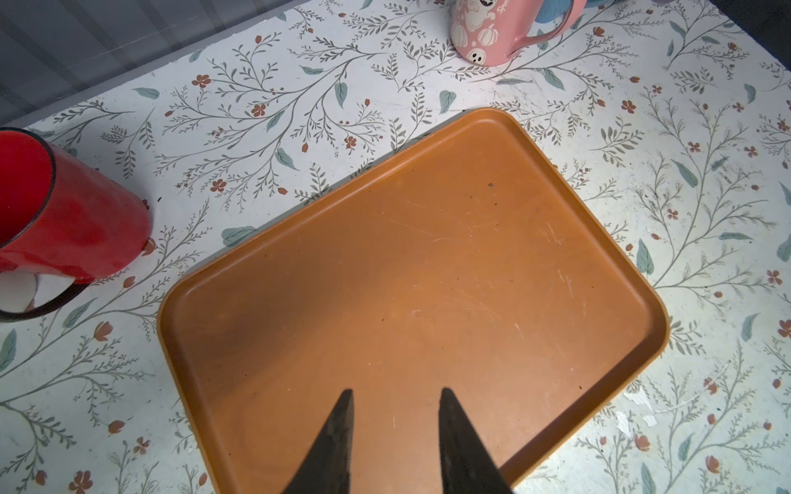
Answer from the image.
1. Is the gripper pointing at the tray seen at [451, 273] tightly enough, meaning within 50mm?
No
2. In the picture from the camera on the wrist, what's the up/down difference between the handle seen at [525, 40] and the gripper's direction line?
138mm up
3. What distance lies between the pink mug seen at [490, 26] and the tips of the gripper?
331mm
4. What is the remaining forward travel for the fingers to reach the tray seen at [451, 273]?
157mm
5. how far do I still have to push forward to be even with the handle seen at [525, 40]
284mm
